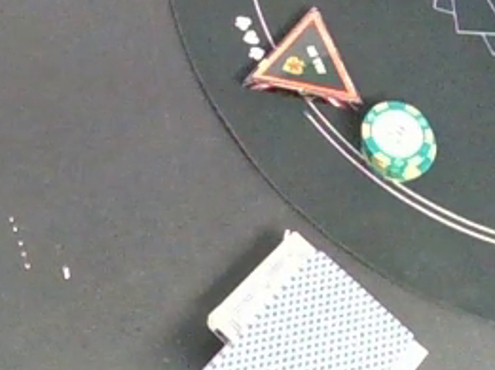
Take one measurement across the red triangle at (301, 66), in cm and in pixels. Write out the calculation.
Real size ~ 5.2 cm
Endpoints: (277, 43), (342, 105)
Size in the image = sqrt((342 - 277)**2 + (105 - 43)**2) = 90 px
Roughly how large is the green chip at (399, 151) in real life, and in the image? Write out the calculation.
Real size ~ 4.5 cm
Endpoints: (399, 101), (399, 181)
Size in the image = 181 - 101 = 80 px
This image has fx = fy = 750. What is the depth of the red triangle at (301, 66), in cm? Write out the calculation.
Distance = focal length * real size / size in the image = 750 * 5.2 / 90 = 43.3 cm
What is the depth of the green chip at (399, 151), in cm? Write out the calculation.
Distance = focal length * real size / size in the image = 750 * 4.5 / 80 = 42.2 cm
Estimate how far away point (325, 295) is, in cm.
35.9
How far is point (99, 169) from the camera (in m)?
0.410
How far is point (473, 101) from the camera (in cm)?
44.6
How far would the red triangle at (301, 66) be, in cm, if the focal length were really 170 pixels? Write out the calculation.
Distance = focal length * real size / size in the image = 170 * 5.2 / 90 = 9.8 cm
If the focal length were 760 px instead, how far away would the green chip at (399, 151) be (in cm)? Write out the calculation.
Distance = focal length * real size / size in the image = 760 * 4.5 / 80 = 42.8 cm
